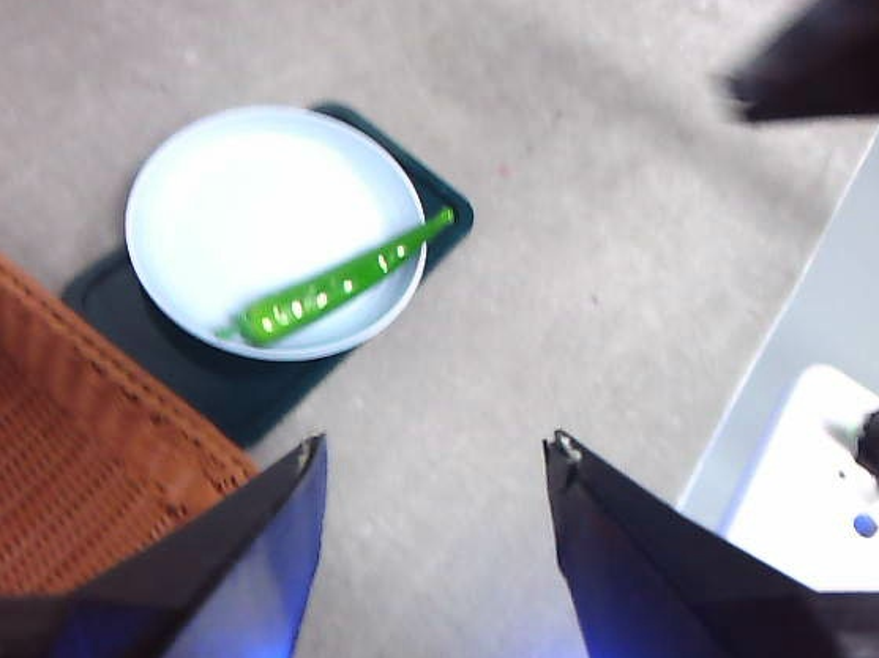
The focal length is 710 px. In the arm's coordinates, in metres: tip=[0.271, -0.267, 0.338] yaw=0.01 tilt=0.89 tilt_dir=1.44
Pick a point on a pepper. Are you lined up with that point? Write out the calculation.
Pepper: pixel (341, 281)
Where the gripper would land if it went straight down: (343, 636)
Offset right in the picture ≈ -0.017 m
Offset up in the picture ≈ 0.224 m
Picture right, in the arm's axes = (cos(yaw), sin(yaw)) = (cos(0.01), sin(0.01)) = (1.000, 0.010)
Picture up, in the arm's axes = (-sin(yaw), cos(yaw)) = (-0.010, 1.000)
Move = offset right × picture right + offset up × picture up = -0.017 × (1.000, 0.010) + 0.224 × (-0.010, 1.000) = (-0.019, 0.224) m
Goal = tip + move = (0.271, -0.267) + (-0.019, 0.224) = (0.252, -0.043) m
Distance to move = √((-0.019)² + 0.224²) = 0.225 m
Lined up (within 0.02 m)? 0.225 ≥ 0.02, so no
